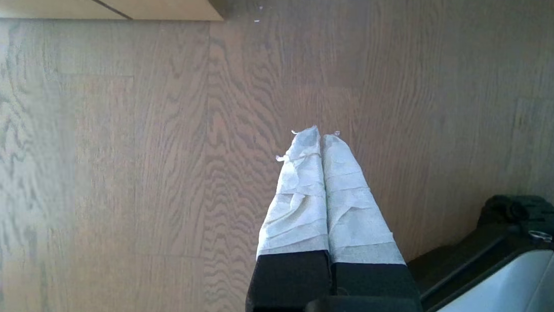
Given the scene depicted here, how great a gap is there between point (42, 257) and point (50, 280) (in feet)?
0.16

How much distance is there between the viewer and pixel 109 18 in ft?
1.85

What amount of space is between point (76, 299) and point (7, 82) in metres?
0.43

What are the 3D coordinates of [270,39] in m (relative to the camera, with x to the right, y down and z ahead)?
(-0.012, -0.202, 0.573)

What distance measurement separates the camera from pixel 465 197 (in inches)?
23.04

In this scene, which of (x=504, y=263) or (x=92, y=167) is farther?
(x=92, y=167)

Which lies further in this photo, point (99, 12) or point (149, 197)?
point (149, 197)

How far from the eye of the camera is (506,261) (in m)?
0.34

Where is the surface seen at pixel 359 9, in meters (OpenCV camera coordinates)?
(0.141, -0.249, 0.557)

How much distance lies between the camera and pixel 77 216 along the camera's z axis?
637 mm

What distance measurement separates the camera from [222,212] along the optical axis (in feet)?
2.02

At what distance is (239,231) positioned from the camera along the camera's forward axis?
2.032 feet

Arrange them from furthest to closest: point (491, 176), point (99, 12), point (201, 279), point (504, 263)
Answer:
point (201, 279), point (491, 176), point (99, 12), point (504, 263)

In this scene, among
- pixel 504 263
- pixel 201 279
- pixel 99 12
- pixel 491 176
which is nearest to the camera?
pixel 504 263

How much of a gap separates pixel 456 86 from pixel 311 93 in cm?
25.2

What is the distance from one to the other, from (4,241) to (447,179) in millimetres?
849

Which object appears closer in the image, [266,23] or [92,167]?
[266,23]

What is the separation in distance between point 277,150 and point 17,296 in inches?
23.59

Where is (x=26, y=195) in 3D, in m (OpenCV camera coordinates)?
(-0.475, 0.075, 0.638)

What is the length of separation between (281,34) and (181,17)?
167mm

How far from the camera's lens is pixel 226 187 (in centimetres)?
61.0

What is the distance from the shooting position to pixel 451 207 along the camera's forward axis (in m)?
0.59

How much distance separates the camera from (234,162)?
1.979 feet
